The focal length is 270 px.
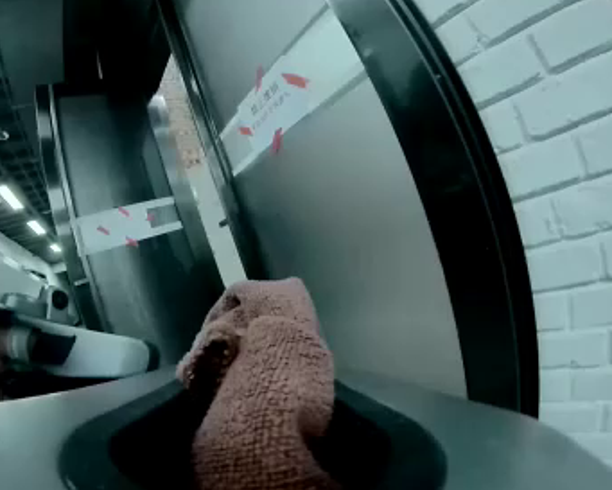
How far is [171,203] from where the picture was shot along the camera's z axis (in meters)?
1.790

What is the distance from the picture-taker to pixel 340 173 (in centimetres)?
72.3

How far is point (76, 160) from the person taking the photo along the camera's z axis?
1.361 metres

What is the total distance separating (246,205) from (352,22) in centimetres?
83.7

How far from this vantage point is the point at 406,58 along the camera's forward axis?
30.9cm

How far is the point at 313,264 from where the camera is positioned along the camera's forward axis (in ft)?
2.995

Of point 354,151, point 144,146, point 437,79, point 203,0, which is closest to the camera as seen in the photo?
point 437,79

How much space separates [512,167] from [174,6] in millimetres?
1631

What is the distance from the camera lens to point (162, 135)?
5.699 ft

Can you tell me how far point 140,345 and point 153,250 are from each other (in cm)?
178.6

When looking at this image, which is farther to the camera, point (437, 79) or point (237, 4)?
point (237, 4)

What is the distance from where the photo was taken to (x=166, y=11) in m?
0.993

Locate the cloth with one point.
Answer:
[268,404]

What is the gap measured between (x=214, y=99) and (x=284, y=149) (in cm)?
48.5

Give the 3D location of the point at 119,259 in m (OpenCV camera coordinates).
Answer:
(-1.204, 0.106, 1.507)

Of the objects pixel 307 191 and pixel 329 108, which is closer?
pixel 329 108

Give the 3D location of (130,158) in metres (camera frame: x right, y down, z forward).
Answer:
(-1.243, -0.617, 1.625)

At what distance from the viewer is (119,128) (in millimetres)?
1584
